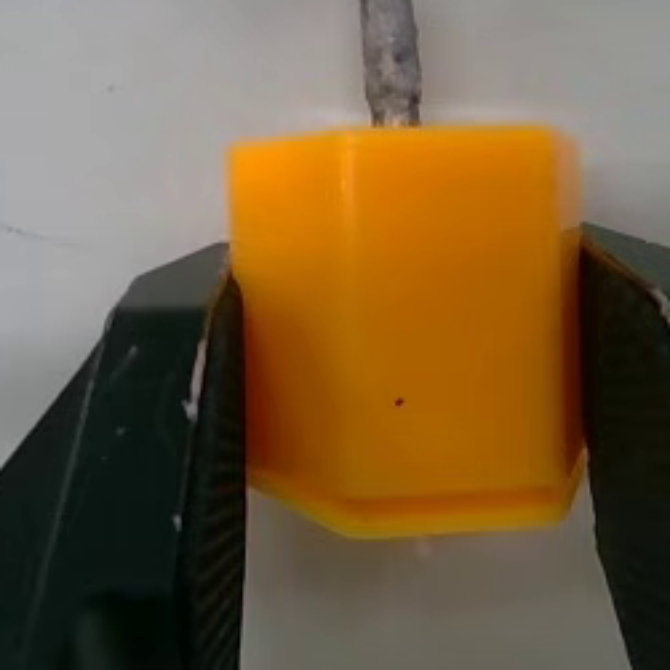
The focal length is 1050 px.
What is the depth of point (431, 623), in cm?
9.4
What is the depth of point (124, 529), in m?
0.061
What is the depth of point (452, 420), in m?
0.082
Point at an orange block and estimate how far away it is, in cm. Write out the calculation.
Location: (401, 321)
Edge pixels: (405, 129), (405, 537)
Size in the image = 537 − 129 = 408 px
Real size ≈ 3.2 cm
Depth = focal length × real size / size in the image = 1050 × 3.2 / 408 = 8.2 cm
